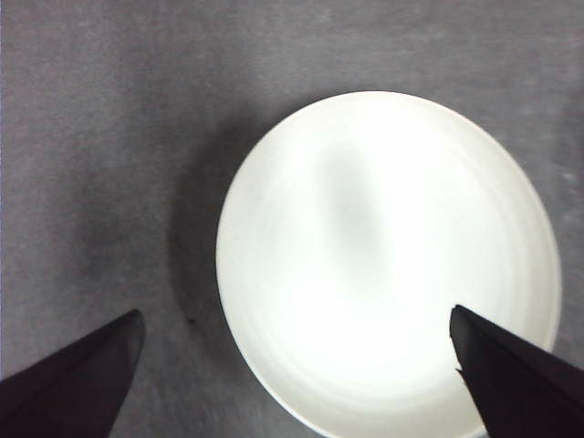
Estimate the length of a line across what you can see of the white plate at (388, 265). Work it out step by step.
Actual size ≈ 20.6 cm
Edge pixels: (216, 264), (559, 264)
Size in pixels = 559 − 216 = 343 px
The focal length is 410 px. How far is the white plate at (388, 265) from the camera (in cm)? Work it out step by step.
Depth = focal length × actual size / size in pixels = 410 × 20.6 / 343 = 24.6 cm
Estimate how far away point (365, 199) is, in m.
0.269
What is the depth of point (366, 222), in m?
0.265
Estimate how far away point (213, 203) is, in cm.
25.2
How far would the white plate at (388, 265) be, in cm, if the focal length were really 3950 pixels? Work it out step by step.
Depth = focal length × actual size / size in pixels = 3950 × 20.6 / 343 = 237.2 cm
